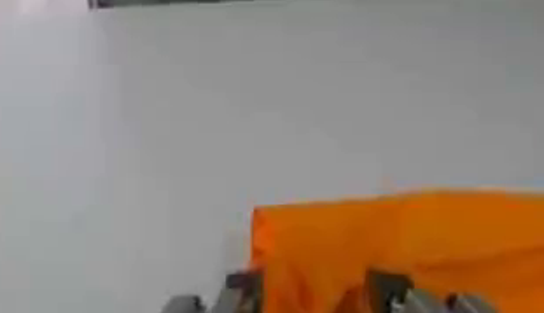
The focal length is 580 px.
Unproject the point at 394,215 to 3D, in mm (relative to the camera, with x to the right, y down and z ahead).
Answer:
(63, 30, 295)

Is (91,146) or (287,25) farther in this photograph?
(287,25)

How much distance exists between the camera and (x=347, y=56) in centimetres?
48.9

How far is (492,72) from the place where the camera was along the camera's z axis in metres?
0.477

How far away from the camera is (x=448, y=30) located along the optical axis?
21.83 inches

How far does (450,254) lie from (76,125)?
24.2 centimetres

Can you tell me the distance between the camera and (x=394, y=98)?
0.428 metres

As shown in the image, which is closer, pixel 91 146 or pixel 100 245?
pixel 100 245

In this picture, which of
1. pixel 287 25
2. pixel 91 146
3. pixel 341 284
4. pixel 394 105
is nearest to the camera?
pixel 341 284

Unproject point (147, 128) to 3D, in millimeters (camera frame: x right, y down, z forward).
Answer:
(-80, -18, 374)

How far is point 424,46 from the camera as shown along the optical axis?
51.7 cm

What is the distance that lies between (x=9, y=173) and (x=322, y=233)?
0.180 m

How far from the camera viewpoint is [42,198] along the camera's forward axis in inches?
12.17

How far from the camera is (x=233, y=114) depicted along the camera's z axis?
1.297ft

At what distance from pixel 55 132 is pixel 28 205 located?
0.075 m

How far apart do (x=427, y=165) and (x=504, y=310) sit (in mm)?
117

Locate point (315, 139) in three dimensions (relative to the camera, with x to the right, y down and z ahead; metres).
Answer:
(0.029, -0.011, 0.375)

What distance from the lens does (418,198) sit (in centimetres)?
30.5

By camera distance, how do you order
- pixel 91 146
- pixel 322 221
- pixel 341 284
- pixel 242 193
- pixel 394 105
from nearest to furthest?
pixel 341 284, pixel 322 221, pixel 242 193, pixel 91 146, pixel 394 105

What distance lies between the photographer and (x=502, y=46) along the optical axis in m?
0.528

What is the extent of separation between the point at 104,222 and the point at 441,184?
7.49 inches

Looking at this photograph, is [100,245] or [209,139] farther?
[209,139]

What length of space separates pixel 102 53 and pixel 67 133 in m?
0.125
